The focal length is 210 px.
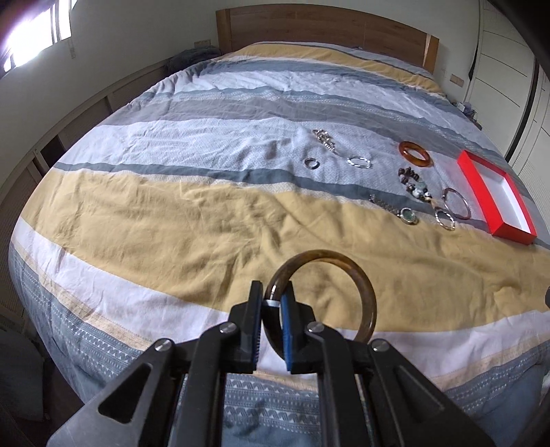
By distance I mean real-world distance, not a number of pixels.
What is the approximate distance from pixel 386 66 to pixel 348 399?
1608 millimetres

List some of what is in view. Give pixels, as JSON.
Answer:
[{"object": "dark amber bangle", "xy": [358, 275]}]

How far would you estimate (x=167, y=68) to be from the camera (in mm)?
1242

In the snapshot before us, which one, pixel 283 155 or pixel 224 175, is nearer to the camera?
pixel 224 175

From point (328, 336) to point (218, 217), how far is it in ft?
0.655

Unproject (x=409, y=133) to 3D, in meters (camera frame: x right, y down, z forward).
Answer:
(0.332, -0.238, 0.392)

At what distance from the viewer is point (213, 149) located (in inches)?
12.99

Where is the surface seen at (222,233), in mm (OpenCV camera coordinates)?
(-55, 2, 229)

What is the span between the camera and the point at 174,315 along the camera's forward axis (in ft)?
0.575

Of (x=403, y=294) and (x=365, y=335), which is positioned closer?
(x=365, y=335)

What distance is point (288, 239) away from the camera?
0.727ft

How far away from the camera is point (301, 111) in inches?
16.64

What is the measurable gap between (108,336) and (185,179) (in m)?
0.233

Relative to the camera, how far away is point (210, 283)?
19.8cm

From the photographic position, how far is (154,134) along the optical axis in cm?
38.2

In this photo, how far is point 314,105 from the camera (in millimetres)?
453

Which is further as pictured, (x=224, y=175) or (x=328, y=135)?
(x=328, y=135)
